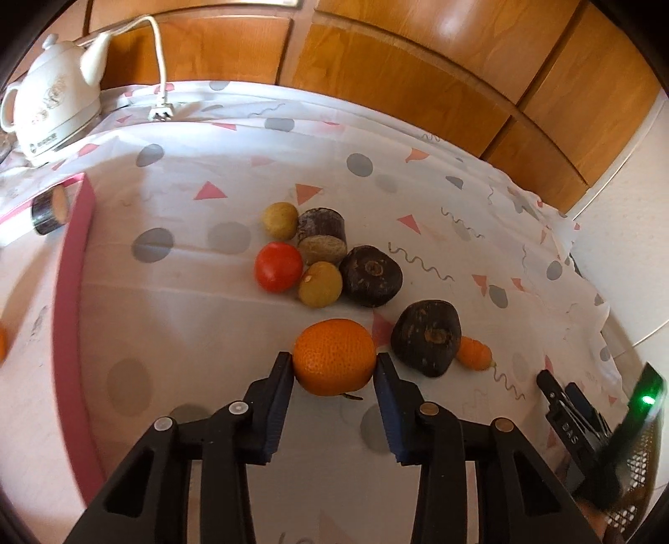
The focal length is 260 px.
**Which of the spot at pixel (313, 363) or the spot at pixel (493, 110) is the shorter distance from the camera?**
Should be the spot at pixel (313, 363).

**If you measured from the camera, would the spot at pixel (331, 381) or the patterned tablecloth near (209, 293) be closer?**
Should be the spot at pixel (331, 381).

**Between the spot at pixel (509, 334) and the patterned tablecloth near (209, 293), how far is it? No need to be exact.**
Looks like 26 centimetres.

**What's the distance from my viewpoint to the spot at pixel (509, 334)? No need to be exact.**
21 centimetres.

